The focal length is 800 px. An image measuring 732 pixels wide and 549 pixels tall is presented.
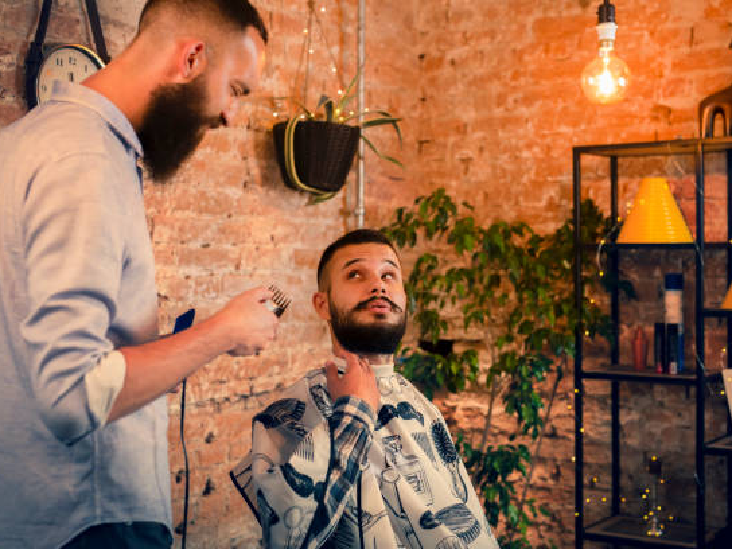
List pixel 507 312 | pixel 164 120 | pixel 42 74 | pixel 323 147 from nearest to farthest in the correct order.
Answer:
pixel 164 120 < pixel 42 74 < pixel 323 147 < pixel 507 312

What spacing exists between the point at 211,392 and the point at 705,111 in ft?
7.12

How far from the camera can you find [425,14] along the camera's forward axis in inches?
159

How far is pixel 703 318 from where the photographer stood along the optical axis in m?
3.00

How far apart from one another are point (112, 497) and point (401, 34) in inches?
123

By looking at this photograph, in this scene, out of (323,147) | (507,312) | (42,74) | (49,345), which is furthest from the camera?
(507,312)

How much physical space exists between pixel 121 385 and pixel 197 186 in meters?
1.67

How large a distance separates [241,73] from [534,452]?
108 inches

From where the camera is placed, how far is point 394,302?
2148 mm

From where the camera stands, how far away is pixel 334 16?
135 inches

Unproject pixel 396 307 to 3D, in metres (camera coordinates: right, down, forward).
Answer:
(0.08, 0.09, 2.14)

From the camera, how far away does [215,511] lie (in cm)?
277

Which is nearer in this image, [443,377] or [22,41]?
[22,41]

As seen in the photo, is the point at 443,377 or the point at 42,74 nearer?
the point at 42,74

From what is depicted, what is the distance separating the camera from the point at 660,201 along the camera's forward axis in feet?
10.4

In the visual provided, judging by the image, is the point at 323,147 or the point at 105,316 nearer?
the point at 105,316

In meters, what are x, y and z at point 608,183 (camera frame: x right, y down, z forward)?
(1.09, -0.41, 3.57)

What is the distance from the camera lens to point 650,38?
11.3 ft

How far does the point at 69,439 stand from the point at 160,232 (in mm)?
1512

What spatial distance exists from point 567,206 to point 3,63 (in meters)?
2.46

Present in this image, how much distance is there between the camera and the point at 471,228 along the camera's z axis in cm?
333

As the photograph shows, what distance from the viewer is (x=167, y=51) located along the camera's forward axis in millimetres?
1390

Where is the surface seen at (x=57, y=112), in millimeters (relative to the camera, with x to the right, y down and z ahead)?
(-496, -260, 1282)
